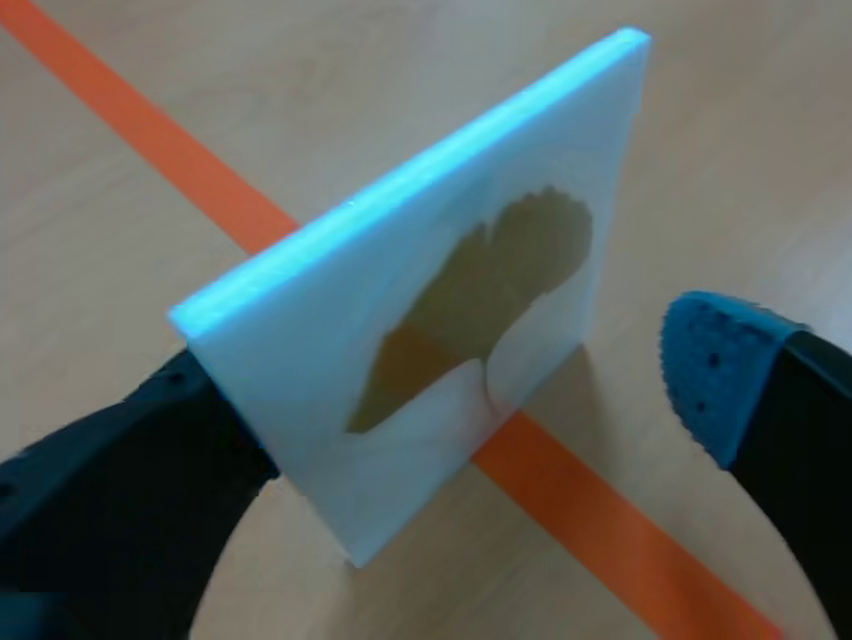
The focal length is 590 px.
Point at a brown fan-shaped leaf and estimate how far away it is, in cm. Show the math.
Pixel: (497, 281)
Edge pixels: (350, 423), (574, 199)
Size in the image = √((574 − 350)² + (423 − 199)²) = 317 px
True size ≈ 5.9 cm
Depth = focal length × true size / size in the image = 590 × 5.9 / 317 = 11.0 cm
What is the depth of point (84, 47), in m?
0.28
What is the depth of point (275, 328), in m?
0.07
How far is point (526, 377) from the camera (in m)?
0.15
